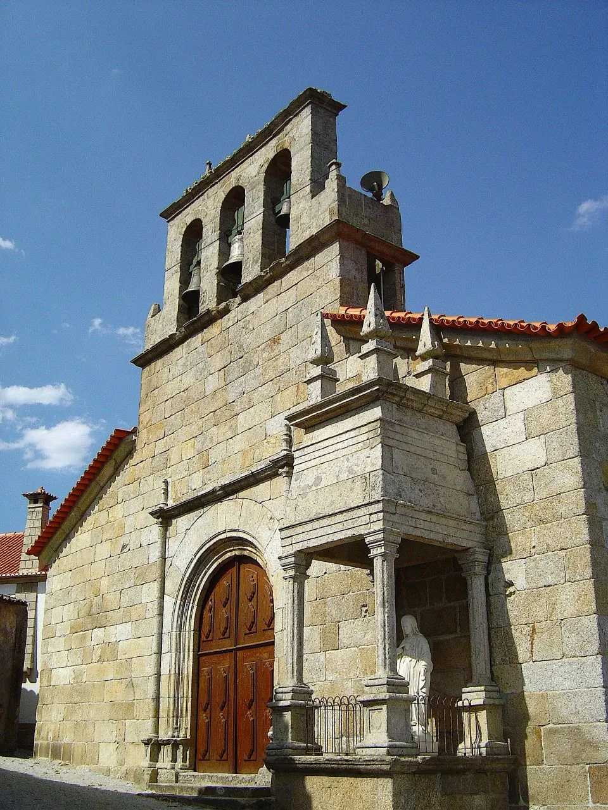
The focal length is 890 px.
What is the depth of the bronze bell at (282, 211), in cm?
1079.7
